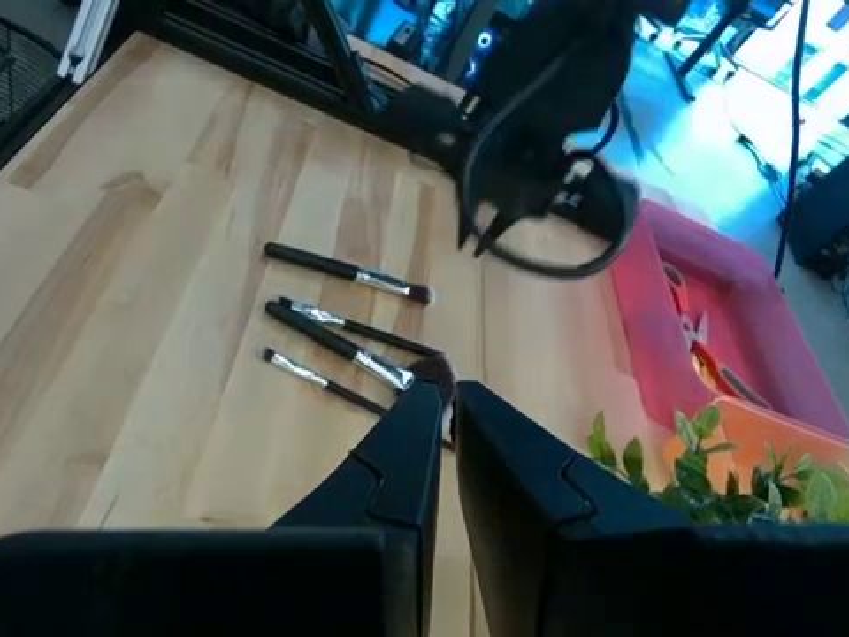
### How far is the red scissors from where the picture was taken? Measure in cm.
59.3 centimetres

